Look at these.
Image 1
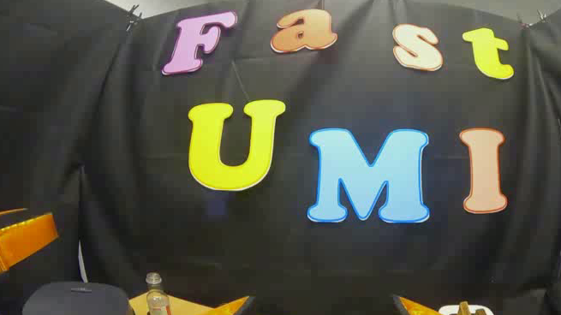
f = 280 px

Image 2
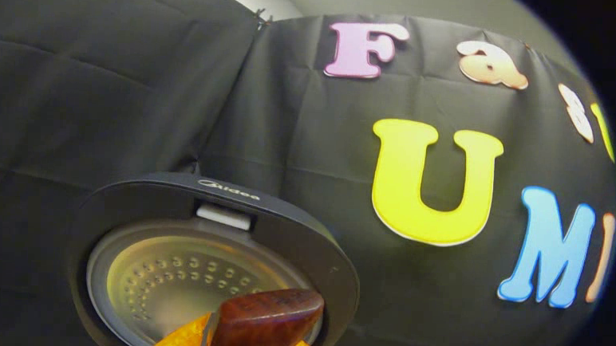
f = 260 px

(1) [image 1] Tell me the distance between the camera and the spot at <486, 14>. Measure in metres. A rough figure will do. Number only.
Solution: 0.79
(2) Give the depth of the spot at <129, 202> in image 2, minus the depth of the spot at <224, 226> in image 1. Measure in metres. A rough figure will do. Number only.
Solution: -0.69
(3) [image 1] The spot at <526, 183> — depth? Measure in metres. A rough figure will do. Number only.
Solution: 0.62
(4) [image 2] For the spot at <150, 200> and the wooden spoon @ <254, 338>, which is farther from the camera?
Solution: spot at <150, 200>
